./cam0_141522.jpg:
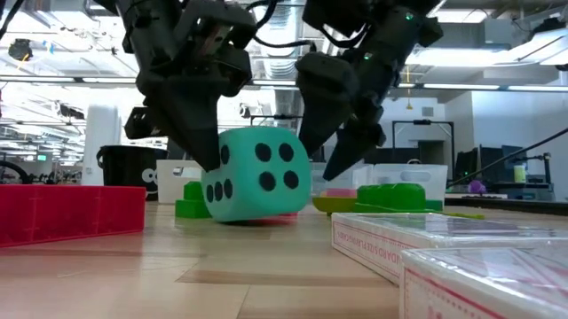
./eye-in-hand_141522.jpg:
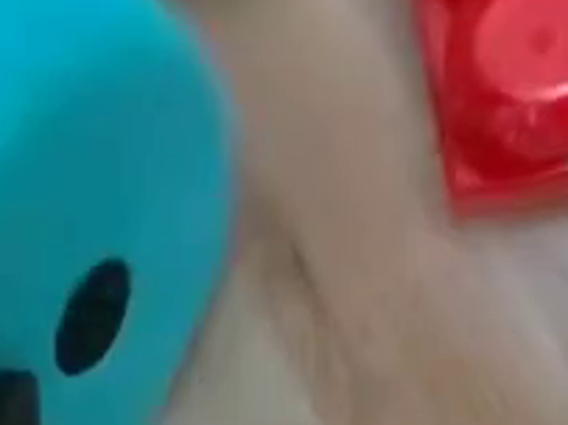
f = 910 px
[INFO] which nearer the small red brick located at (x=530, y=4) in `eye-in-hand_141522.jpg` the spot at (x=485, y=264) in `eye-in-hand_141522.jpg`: the small red brick located at (x=530, y=4) in `eye-in-hand_141522.jpg`
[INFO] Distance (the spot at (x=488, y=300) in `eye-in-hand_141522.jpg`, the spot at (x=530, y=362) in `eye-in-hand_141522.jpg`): 13 millimetres
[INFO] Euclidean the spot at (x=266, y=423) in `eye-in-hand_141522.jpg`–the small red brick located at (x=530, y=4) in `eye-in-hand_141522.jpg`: 85 millimetres
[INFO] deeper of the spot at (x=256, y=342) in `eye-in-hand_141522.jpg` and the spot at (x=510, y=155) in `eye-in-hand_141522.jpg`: the spot at (x=256, y=342) in `eye-in-hand_141522.jpg`
